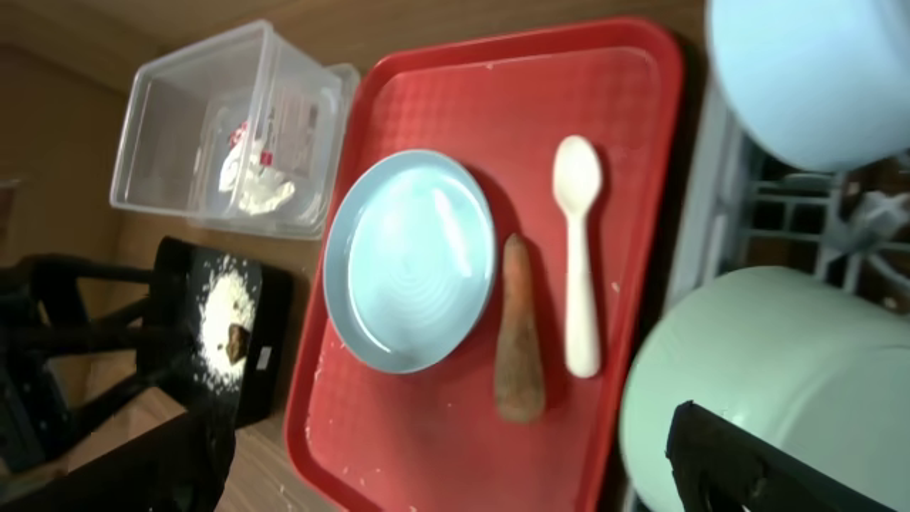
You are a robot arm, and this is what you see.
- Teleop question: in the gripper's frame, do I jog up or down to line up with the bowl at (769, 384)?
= down
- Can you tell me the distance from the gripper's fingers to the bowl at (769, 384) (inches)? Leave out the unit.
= 4.1
